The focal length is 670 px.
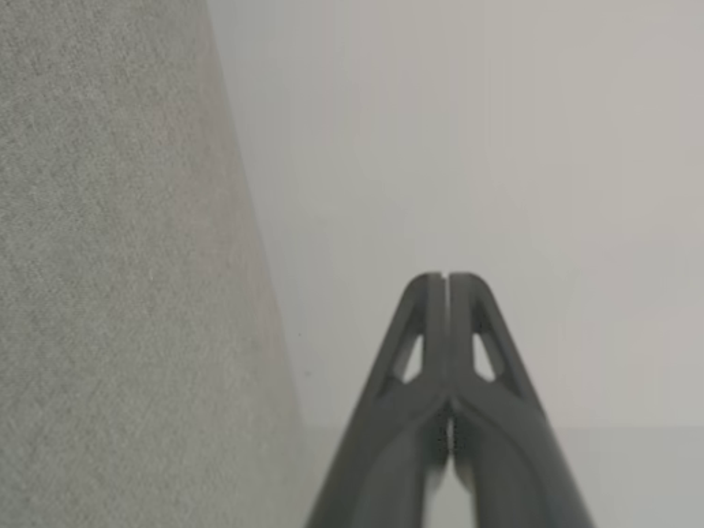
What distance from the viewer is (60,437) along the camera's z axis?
0.778ft

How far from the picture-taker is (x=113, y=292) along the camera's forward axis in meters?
0.265

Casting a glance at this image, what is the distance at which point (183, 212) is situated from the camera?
1.064 feet

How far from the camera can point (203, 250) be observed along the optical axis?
0.347 metres

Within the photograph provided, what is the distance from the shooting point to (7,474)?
0.215 metres

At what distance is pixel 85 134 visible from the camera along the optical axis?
0.804 feet

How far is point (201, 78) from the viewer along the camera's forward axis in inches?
13.76

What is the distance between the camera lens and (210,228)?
35.9cm

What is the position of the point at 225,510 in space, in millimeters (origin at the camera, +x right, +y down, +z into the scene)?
(-65, 129, 384)

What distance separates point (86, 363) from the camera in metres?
0.249
